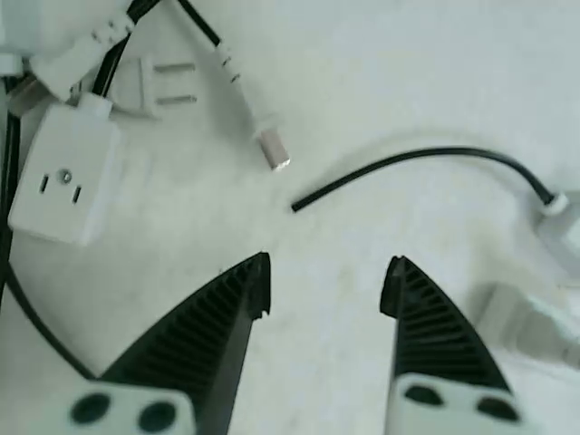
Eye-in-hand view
Q1. If the image were rotated a full 360 degrees, which side would the loose two-prong plug be on, right or left?
A1. left

Q2. Sweeping upward from the bottom border of the picture, would the loose two-prong plug be reached after the white socket?
A2. yes

Q3. Measuring x from the photo's centre, increasing to the right, is the loose two-prong plug's horizontal error negative or positive?
A3. negative

Q4. If a horizontal line sweeps down the photo from its top edge, which would it touch first, the loose two-prong plug or the white socket?
A4. the loose two-prong plug

